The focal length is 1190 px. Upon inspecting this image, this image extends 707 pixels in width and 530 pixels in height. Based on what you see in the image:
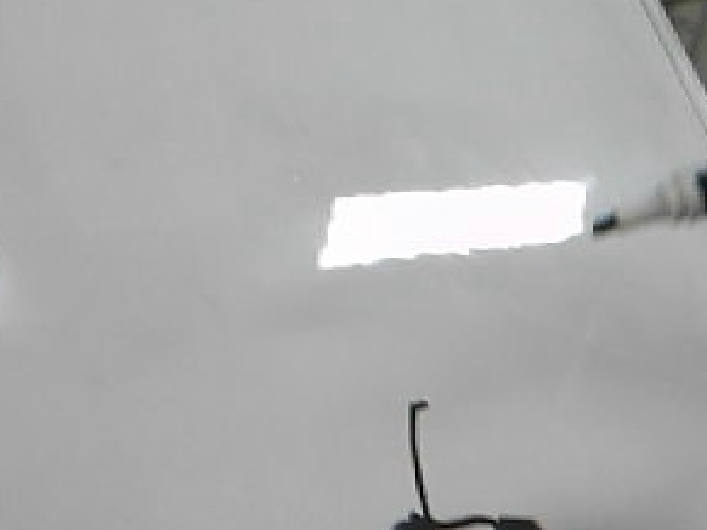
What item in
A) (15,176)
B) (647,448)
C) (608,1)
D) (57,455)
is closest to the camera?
(57,455)

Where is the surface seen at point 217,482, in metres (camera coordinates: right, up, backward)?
(-0.035, -0.057, -0.321)

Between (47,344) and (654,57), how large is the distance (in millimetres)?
441

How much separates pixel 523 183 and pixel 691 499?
0.147 meters

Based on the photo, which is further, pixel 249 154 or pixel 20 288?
pixel 249 154

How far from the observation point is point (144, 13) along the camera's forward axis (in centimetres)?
39.7

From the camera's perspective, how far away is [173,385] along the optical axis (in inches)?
12.89

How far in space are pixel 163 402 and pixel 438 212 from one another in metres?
0.162

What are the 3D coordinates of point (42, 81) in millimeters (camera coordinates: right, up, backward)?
(-88, 52, -354)

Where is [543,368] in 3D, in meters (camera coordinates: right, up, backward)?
(0.071, -0.039, -0.446)

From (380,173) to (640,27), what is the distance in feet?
0.926

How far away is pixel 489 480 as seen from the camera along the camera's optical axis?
392 mm

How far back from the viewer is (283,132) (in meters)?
0.412

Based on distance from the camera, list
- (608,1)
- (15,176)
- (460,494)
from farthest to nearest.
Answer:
(608,1), (460,494), (15,176)

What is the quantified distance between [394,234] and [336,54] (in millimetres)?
78

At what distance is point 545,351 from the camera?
45.3 cm

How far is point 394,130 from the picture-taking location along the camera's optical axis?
458mm

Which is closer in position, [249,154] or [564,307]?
[249,154]

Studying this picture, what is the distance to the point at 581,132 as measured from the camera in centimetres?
55.7

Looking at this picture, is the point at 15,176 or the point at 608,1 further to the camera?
the point at 608,1

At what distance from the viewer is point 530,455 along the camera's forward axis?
0.415 metres

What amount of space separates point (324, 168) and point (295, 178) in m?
0.016

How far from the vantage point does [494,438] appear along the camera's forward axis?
15.91 inches
